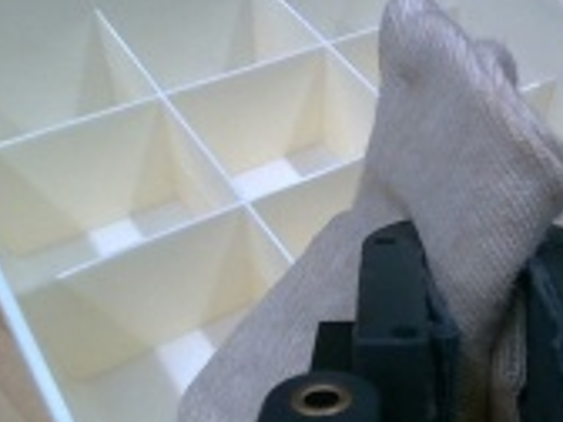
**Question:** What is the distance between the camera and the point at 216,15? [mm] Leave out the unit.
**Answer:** 303

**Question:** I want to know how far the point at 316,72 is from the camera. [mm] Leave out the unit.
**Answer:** 273

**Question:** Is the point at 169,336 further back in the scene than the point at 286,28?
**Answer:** nope

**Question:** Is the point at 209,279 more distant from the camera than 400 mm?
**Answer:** nope

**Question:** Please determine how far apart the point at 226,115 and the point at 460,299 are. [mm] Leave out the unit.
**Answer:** 188

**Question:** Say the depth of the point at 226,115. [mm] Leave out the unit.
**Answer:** 266

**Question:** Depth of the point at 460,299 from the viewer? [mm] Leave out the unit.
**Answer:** 88

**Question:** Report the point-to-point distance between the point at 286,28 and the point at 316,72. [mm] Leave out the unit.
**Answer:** 29

